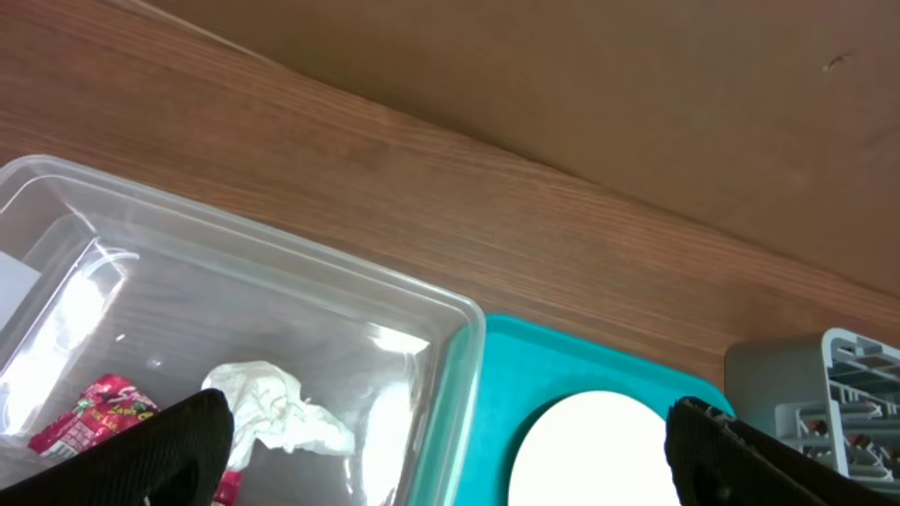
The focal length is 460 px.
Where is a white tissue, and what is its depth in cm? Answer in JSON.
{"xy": [291, 423], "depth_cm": 31.9}
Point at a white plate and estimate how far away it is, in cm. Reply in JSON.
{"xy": [592, 463], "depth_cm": 40.9}
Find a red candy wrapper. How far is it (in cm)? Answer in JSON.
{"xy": [114, 406], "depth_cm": 30.4}
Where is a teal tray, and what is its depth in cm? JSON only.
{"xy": [544, 366], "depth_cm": 43.1}
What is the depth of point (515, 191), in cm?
50.2
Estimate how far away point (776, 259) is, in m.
0.57
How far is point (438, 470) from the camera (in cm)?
32.8
